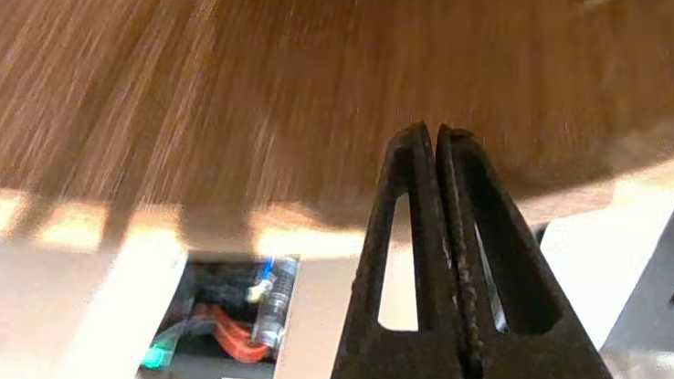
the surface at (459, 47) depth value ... 0.150 m
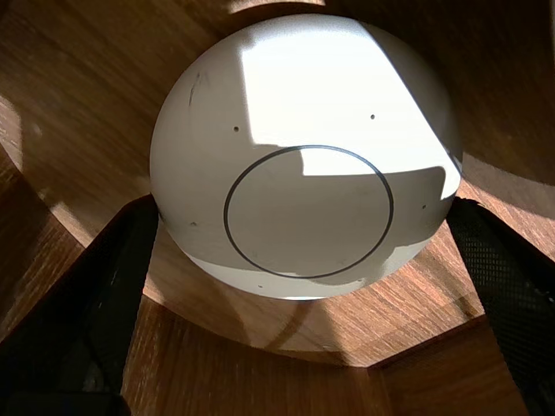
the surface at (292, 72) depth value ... 0.084 m
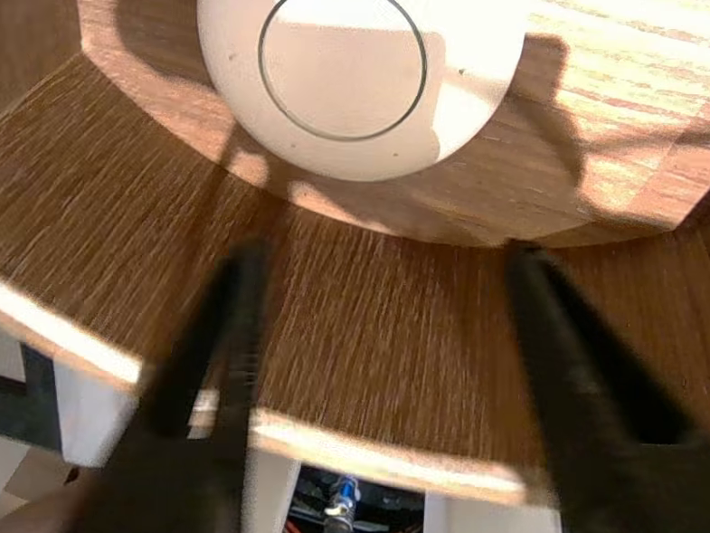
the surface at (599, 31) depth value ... 0.191 m
